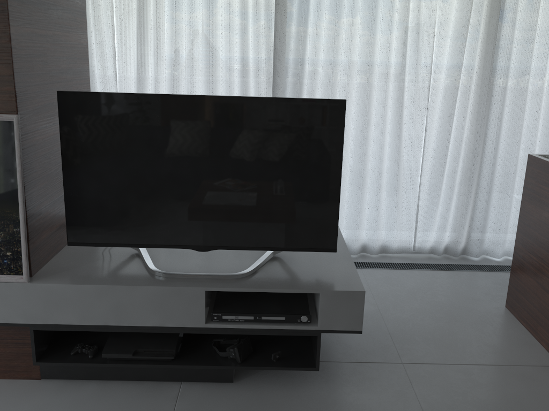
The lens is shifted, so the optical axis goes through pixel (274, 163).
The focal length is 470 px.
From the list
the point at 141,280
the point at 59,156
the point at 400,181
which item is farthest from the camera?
the point at 400,181

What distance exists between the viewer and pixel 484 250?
3649mm

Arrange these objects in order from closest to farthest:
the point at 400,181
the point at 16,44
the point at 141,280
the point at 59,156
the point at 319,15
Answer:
1. the point at 16,44
2. the point at 141,280
3. the point at 59,156
4. the point at 319,15
5. the point at 400,181

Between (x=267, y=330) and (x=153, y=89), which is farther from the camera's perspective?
(x=153, y=89)

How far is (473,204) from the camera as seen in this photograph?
3.55 meters

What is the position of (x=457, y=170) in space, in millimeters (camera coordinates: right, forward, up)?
(1335, 3462, -56)

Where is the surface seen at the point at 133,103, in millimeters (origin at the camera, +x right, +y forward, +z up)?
(-602, 2019, 258)

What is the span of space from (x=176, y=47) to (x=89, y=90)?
820mm

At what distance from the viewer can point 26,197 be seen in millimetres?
1961

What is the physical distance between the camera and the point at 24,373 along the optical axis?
2.13 m

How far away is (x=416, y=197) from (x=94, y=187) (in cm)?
234

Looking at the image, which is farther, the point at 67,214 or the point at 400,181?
the point at 400,181

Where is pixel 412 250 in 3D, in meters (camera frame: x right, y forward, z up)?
(1.05, 3.61, -0.67)

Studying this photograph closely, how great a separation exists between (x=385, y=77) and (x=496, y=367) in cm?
191

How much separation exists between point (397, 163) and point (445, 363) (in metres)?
1.45

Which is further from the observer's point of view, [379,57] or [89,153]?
[379,57]

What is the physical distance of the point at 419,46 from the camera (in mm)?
3280

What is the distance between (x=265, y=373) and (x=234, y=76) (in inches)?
77.6

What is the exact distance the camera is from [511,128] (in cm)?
341

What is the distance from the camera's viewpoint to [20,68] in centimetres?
189

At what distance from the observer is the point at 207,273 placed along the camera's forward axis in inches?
83.5

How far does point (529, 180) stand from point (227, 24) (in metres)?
2.13

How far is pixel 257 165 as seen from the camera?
2.09m
